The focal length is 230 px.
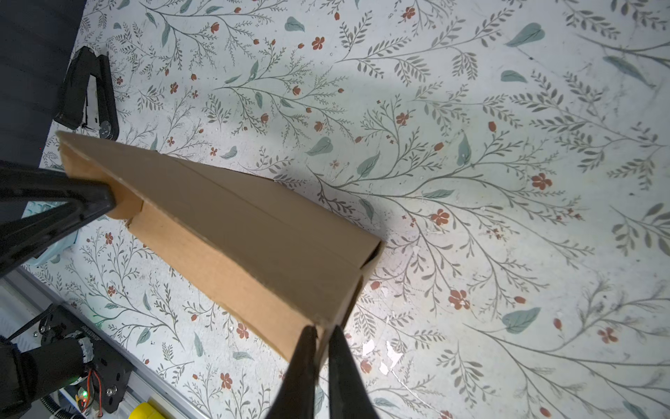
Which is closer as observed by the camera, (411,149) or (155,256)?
(411,149)

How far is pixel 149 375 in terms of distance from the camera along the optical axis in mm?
335

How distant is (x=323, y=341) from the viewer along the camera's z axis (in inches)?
3.08

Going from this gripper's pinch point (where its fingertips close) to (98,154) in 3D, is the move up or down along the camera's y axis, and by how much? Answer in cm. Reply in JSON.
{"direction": "up", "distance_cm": 7.3}

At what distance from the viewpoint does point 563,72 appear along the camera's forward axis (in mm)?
217

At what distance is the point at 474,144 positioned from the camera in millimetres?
235

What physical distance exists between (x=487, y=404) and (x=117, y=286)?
0.497 metres

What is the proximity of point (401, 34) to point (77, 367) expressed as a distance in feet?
1.992

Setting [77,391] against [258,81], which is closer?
[258,81]

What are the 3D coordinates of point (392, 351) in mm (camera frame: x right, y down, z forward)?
(73, 142, 242)

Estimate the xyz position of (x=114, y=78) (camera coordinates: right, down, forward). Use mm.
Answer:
(-361, -204, 409)

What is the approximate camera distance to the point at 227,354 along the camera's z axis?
0.300 meters

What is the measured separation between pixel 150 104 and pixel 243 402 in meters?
0.427

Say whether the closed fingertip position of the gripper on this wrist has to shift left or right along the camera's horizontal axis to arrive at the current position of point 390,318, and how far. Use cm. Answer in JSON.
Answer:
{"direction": "right", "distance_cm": 7.2}

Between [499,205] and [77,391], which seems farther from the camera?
[77,391]

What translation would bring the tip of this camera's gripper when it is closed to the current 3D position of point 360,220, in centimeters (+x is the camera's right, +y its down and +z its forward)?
(4.3, -3.3, 16.9)

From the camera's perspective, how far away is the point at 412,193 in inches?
9.80

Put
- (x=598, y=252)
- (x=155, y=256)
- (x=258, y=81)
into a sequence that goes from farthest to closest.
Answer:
1. (x=155, y=256)
2. (x=258, y=81)
3. (x=598, y=252)

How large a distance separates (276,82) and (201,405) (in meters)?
0.407

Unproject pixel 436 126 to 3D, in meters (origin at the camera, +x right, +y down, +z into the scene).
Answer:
(0.120, -0.077, 0.247)

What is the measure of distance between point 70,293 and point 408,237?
55.1 cm

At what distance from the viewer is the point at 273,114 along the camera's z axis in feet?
1.010

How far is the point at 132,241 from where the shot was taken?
14.42 inches

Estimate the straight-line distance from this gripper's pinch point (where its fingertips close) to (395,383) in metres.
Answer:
0.203

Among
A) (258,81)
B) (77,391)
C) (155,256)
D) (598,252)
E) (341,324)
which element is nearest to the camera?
(341,324)

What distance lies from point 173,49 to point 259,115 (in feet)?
0.655

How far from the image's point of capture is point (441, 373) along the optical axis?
0.228 meters
